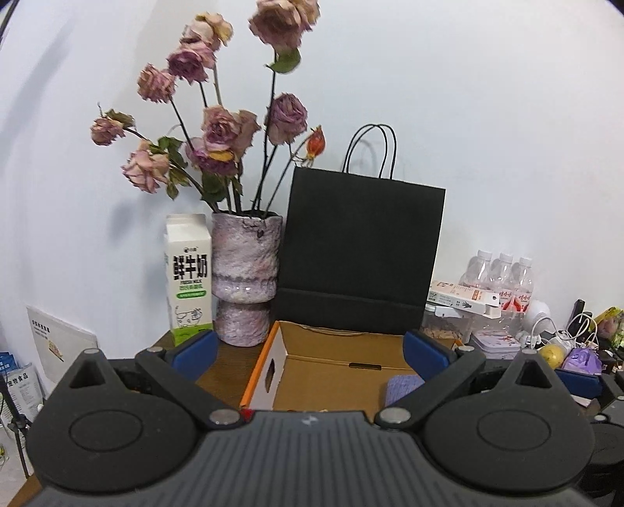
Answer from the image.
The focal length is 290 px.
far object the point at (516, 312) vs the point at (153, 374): The point at (516, 312)
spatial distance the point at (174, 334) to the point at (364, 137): 49.8 cm
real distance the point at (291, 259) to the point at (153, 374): 39.5 cm
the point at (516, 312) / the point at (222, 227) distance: 62.3 cm
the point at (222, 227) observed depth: 45.0 cm
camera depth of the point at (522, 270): 52.6 cm
